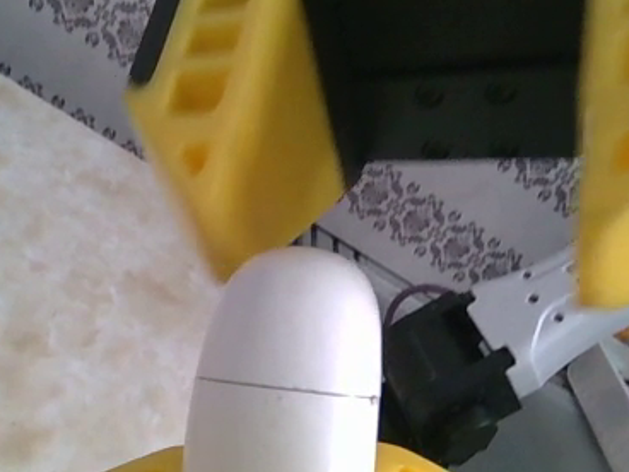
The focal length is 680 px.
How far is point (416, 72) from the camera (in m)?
0.154
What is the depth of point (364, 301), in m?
0.076
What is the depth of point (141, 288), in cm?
50.2
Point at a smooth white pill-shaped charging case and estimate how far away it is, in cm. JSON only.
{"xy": [282, 411], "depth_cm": 6.5}
